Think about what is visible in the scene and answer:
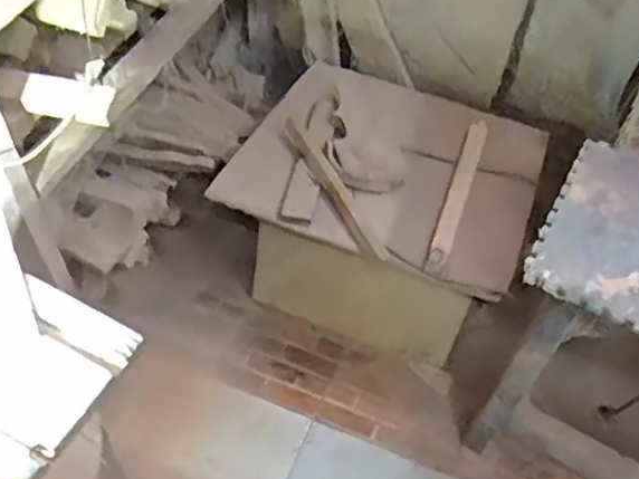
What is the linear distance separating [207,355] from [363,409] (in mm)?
383

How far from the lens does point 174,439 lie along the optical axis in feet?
4.789

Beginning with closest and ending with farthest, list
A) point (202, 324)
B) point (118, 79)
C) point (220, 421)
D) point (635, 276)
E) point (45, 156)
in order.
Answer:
point (635, 276) → point (45, 156) → point (118, 79) → point (220, 421) → point (202, 324)

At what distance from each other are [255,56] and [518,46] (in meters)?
0.675

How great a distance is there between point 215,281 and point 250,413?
0.333 meters

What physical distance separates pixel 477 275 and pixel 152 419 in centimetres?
76.0

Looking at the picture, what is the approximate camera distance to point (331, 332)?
1619mm

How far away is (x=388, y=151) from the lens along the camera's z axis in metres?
1.468

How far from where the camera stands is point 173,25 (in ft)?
4.582

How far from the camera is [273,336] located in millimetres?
1629

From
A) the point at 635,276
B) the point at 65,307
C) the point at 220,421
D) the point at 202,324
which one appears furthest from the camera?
the point at 202,324

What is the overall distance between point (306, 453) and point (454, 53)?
0.974m

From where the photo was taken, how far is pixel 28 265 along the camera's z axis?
47.71 inches

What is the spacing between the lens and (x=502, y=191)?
1.444m

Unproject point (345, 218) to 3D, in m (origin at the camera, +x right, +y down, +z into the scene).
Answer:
(0.052, -0.041, 1.330)

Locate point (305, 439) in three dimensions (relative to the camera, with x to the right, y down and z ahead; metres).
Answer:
(-0.029, 0.422, 1.436)

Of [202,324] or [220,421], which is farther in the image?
[202,324]

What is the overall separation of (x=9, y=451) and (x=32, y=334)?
0.413 feet

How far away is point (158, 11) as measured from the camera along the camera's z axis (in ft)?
4.518

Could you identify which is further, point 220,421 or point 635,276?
point 220,421

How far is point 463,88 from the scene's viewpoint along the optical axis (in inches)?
65.16

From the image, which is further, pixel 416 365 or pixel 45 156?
pixel 416 365

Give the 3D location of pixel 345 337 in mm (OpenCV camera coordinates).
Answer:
(62, 232, 1606)
